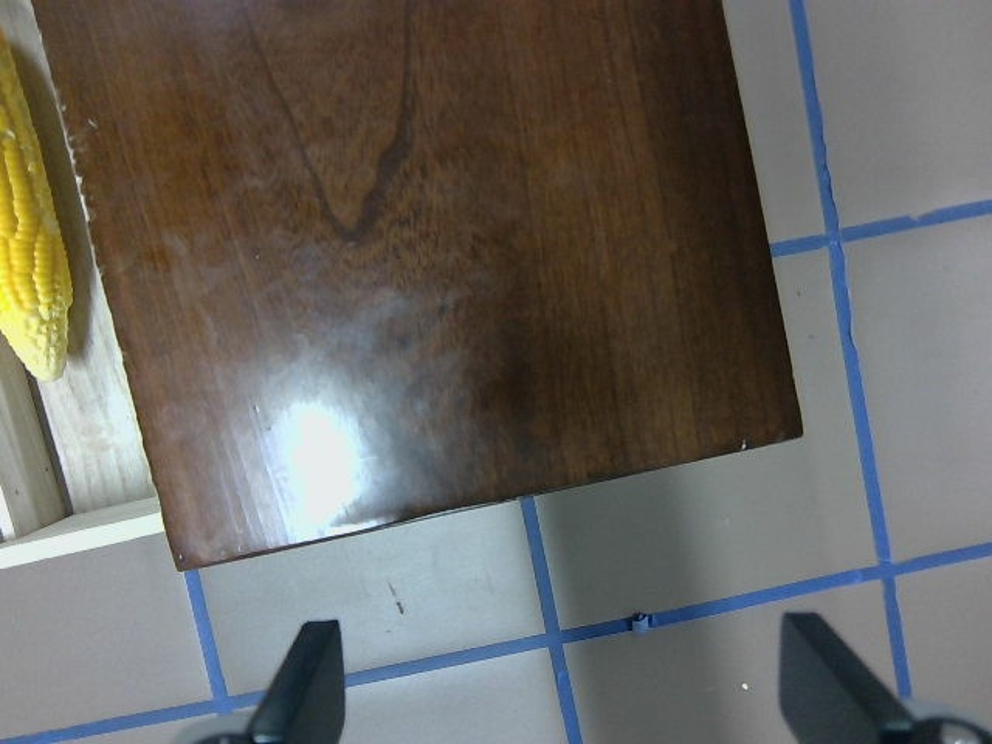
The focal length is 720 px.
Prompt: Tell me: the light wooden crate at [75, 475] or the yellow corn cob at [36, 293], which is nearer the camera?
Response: the yellow corn cob

